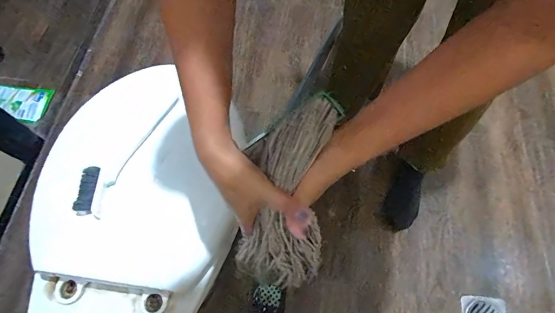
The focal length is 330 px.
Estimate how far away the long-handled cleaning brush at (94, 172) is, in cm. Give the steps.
Edges: (179, 97), (96, 219)
Physical size parallel to the image plane ≈ 25.3 cm
Size in the image = √((179 − 96)² + (219 − 97)²) = 148 px
Distance = focal length × physical size ÷ size in the image = 330 × 25.3 ÷ 148 = 56.4 cm
